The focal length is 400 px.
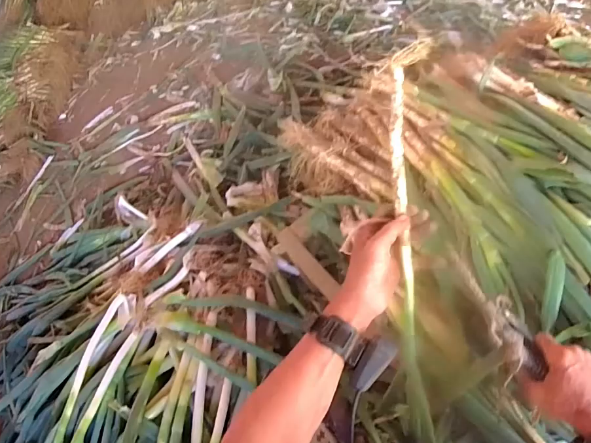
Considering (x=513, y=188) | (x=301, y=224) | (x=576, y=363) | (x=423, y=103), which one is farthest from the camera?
(x=301, y=224)

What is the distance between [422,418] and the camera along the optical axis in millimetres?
528

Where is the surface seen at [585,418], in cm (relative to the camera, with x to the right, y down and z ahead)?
(29.2, 22.9, 31.7)

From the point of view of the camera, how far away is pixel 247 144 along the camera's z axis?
4.427 ft

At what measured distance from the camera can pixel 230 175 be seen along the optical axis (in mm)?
1378

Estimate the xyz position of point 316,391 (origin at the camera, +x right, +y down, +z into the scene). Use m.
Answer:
(0.012, 0.181, 0.410)

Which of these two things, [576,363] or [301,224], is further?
[301,224]

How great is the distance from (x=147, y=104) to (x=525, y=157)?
5.182 feet

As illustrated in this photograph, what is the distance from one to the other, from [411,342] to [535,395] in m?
0.19

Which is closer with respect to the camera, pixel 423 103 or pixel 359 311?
pixel 359 311

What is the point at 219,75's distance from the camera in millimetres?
1699

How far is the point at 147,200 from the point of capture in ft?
4.50

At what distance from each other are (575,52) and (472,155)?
45.6cm

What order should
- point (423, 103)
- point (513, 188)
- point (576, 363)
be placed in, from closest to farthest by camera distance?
point (576, 363)
point (513, 188)
point (423, 103)

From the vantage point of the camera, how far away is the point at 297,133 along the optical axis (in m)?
0.86

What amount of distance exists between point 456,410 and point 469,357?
89mm

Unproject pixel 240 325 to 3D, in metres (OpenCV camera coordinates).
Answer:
(-0.140, 0.235, 0.917)

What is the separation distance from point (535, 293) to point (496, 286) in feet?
0.20

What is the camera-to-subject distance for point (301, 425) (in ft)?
1.28

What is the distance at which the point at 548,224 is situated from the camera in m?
0.50

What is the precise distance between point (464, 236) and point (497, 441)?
0.33 meters

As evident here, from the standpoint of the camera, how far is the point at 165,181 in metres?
1.39
